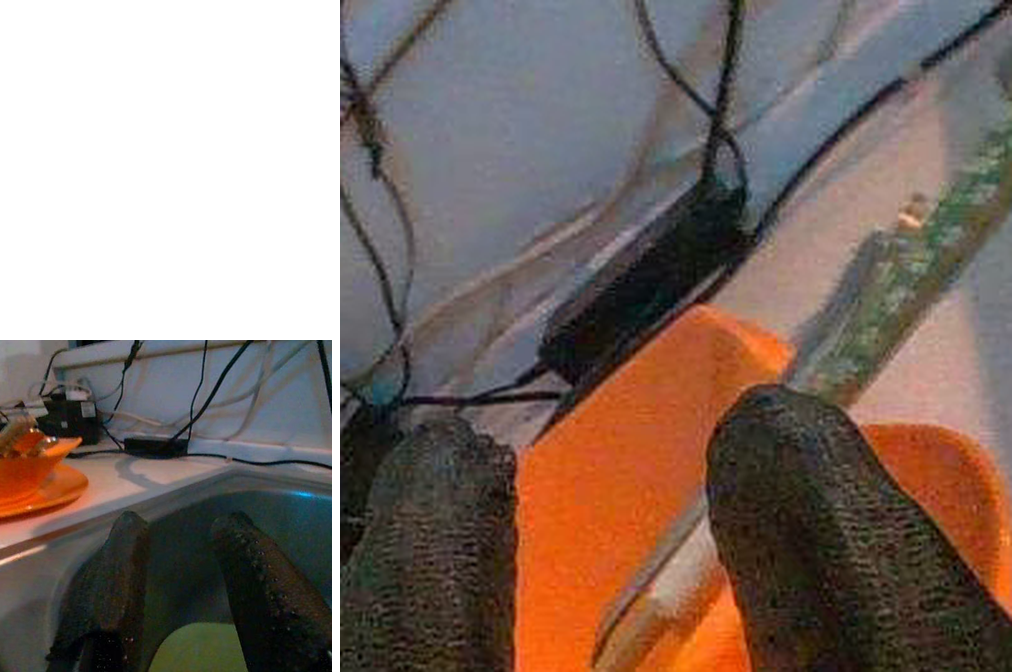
the surface at [781, 273] or the green patterned handle at [963, 206] farther away:
The surface at [781, 273].
the surface at [345, 91] camera distance:
51 cm.
depth separation the surface at [954, 607] to the surface at [672, 352]:
21 cm.
the surface at [345, 91] distance from the green patterned handle at [963, 206]:
43 cm.
